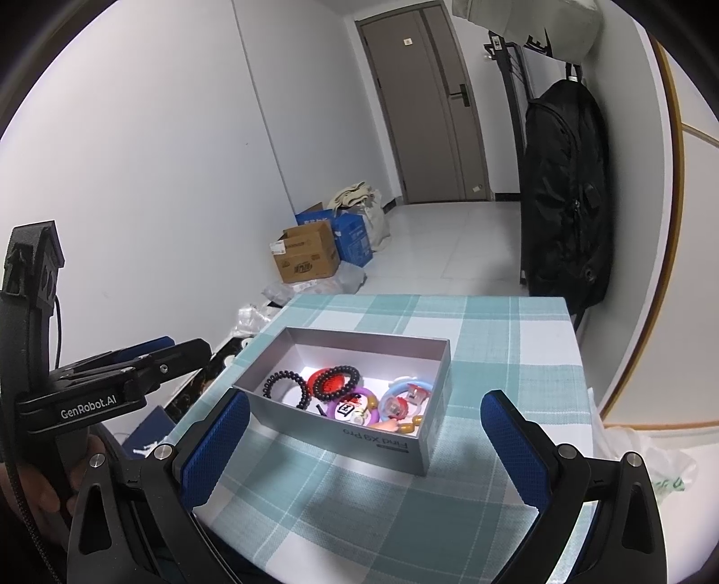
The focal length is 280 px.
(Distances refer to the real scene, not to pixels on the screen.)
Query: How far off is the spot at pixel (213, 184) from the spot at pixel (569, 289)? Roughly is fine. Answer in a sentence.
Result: The distance is about 49 in.
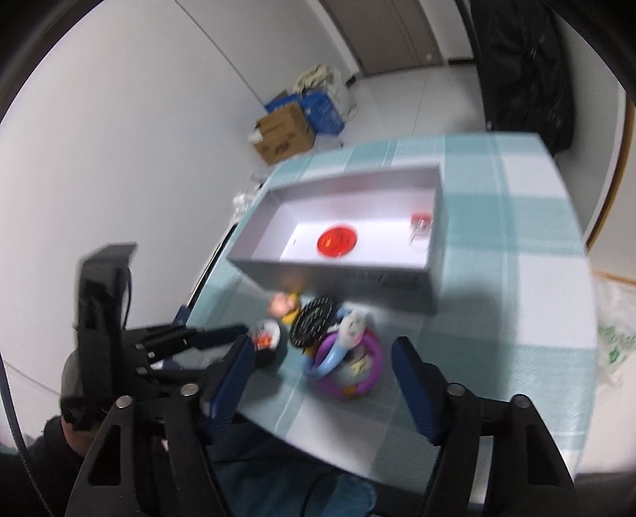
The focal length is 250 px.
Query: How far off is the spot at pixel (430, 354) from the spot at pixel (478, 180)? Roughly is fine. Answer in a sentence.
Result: The distance is about 7 in.
